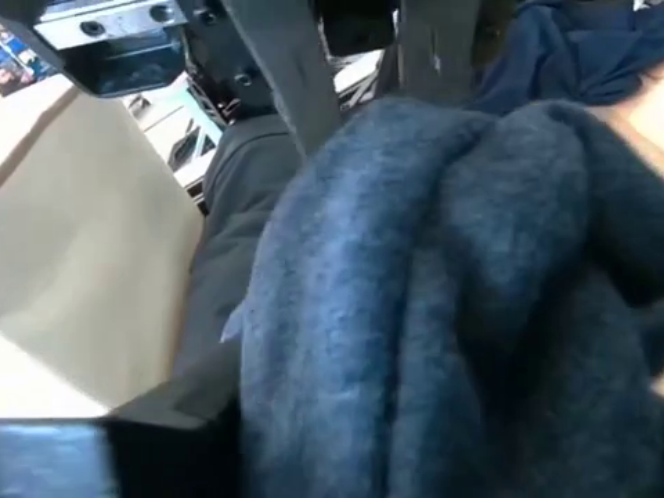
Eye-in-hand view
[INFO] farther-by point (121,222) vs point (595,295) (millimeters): 314
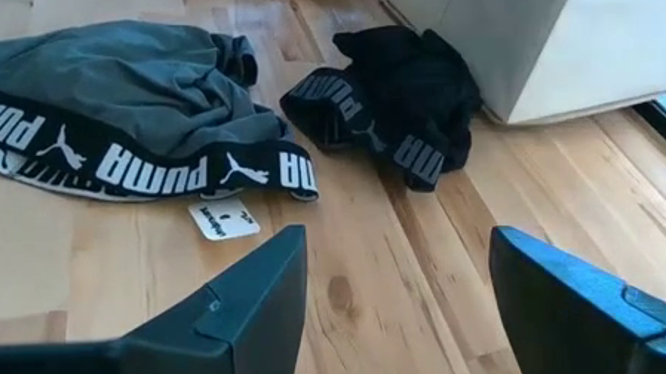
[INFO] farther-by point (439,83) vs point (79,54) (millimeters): 89
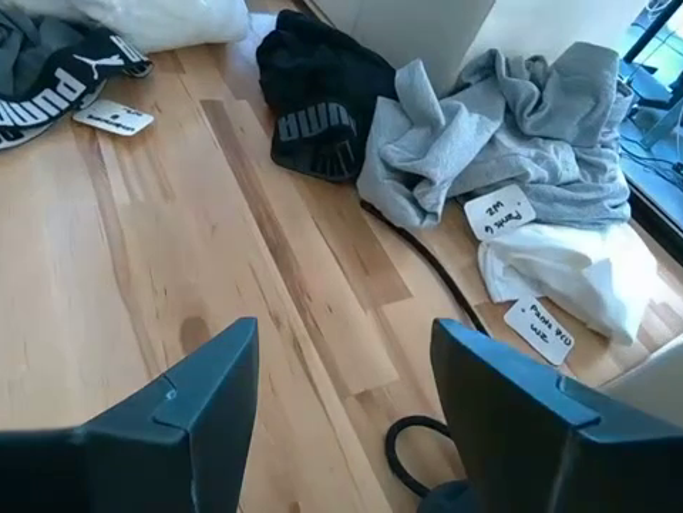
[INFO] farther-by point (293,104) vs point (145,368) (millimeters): 148
